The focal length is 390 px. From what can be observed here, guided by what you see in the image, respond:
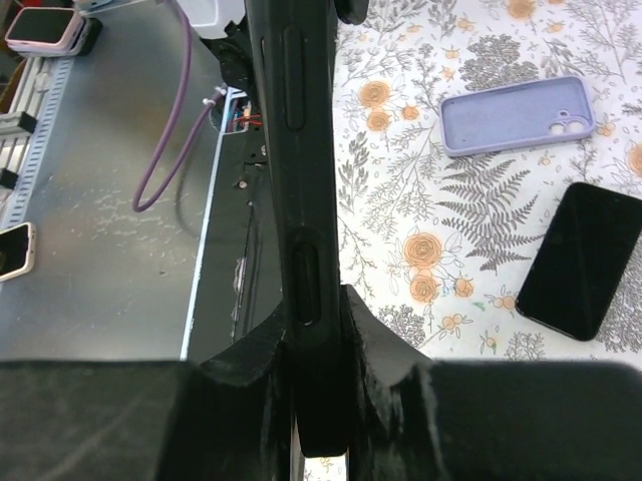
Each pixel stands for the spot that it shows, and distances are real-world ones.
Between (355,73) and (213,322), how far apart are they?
0.365m

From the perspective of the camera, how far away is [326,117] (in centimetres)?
7.4

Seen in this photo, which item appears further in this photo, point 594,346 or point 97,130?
point 97,130

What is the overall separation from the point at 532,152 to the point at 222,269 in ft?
1.233

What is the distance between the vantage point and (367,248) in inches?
17.28

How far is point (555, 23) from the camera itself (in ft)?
1.495

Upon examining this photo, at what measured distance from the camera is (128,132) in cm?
60.4

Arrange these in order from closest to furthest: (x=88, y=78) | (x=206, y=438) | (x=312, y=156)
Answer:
(x=206, y=438) → (x=312, y=156) → (x=88, y=78)

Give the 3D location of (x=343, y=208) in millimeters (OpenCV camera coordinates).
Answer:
(22, -42, 462)

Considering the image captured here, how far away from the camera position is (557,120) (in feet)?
1.368

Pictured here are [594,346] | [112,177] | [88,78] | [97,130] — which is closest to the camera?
[594,346]

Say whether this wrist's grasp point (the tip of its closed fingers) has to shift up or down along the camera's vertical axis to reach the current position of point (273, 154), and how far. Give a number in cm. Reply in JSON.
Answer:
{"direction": "up", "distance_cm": 3.7}

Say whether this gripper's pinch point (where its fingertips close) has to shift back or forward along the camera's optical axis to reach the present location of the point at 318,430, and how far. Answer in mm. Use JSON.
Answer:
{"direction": "back", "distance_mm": 56}

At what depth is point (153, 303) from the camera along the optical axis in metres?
0.494

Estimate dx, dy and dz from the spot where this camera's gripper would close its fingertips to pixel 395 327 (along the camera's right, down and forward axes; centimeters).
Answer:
(7.5, 6.6, 25.5)

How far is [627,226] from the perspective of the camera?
36.3 cm

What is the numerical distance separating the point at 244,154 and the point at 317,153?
468 mm

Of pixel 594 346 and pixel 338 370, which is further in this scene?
pixel 594 346

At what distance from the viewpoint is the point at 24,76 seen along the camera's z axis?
73.2 centimetres

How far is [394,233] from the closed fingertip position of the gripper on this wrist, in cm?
29.8

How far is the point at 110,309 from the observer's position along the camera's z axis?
20.10 inches

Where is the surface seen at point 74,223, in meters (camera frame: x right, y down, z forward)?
(-0.371, -0.031, 0.578)

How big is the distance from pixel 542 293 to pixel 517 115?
19.8 cm

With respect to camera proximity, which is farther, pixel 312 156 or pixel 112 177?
pixel 112 177

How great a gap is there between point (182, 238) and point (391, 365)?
48.2 cm

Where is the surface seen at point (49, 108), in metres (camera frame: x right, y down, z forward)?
(-0.483, -0.239, 0.681)

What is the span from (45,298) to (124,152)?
238 mm
